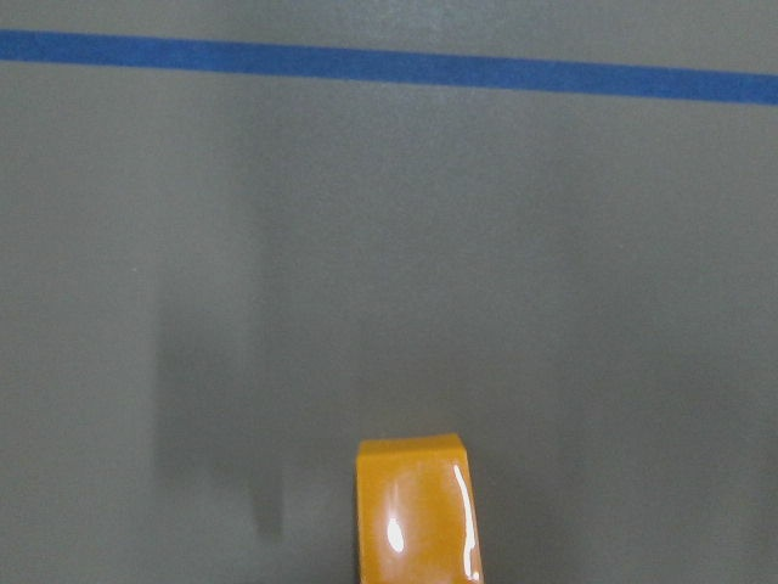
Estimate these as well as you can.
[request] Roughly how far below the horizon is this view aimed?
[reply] Roughly 89°
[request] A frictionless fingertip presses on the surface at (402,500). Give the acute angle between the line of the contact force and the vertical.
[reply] Roughly 27°
